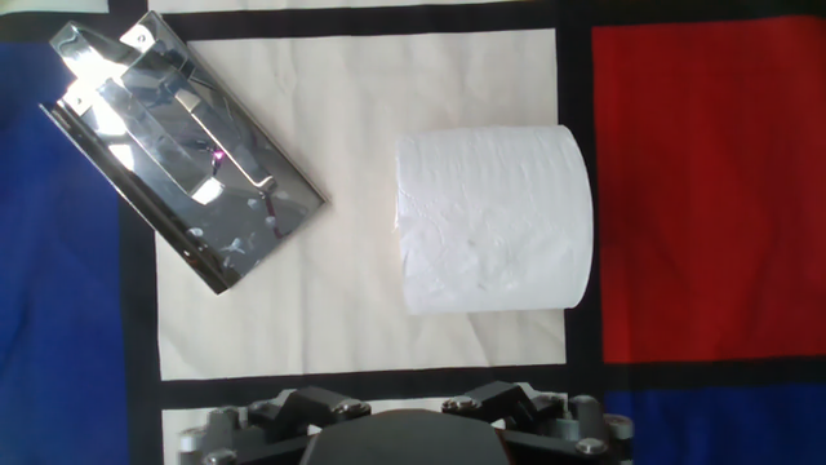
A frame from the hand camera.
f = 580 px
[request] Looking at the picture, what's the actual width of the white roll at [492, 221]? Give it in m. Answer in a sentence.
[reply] The true width of the white roll at [492, 221] is 0.109m.
